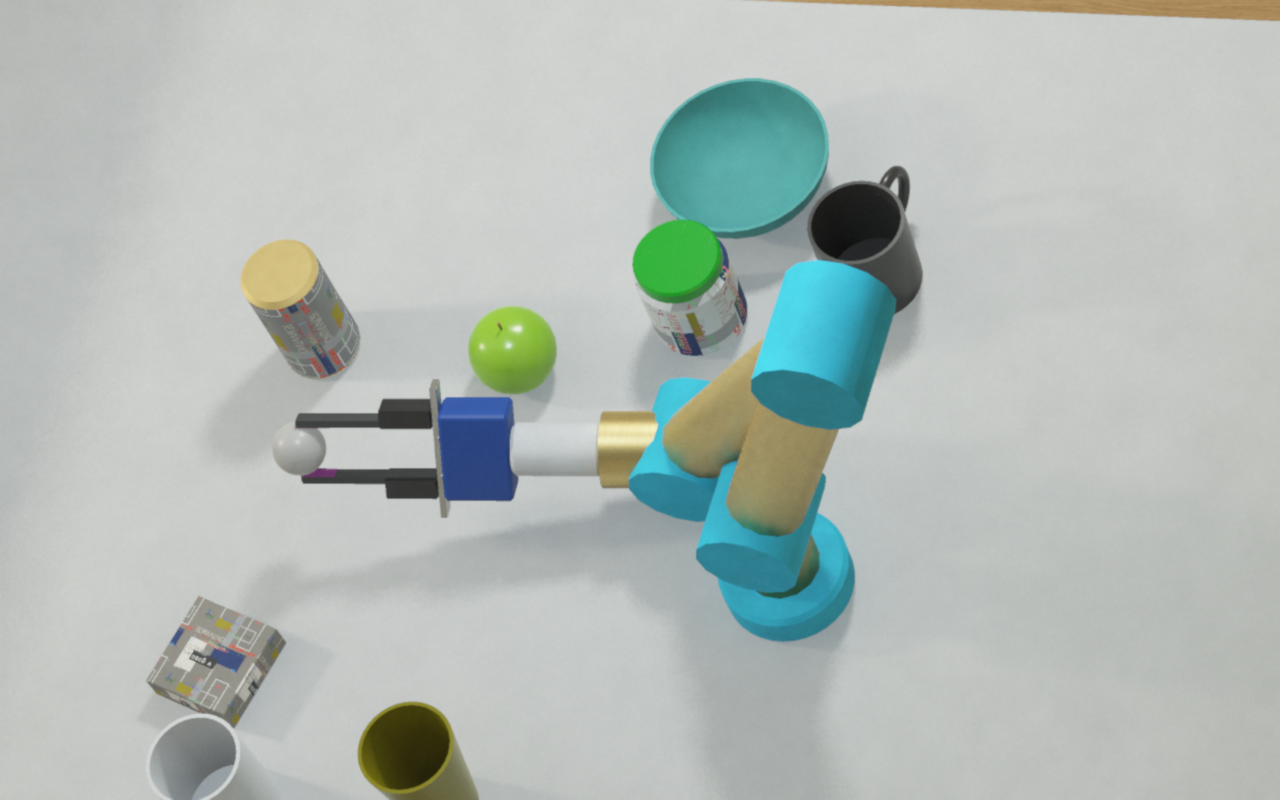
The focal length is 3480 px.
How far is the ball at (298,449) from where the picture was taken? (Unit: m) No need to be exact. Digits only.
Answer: 2.7
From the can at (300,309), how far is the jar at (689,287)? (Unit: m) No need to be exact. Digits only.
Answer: 0.3
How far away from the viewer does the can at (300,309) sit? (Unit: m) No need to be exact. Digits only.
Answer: 2.8
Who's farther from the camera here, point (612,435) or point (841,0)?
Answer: point (841,0)
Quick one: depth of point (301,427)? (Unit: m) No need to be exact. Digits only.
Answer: 2.7
